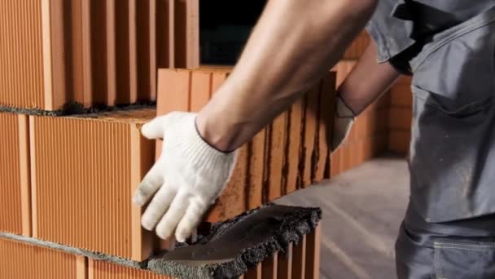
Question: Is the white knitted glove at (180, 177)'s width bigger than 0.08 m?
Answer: Yes

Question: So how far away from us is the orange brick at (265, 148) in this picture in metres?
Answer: Approximately 1.51 m.

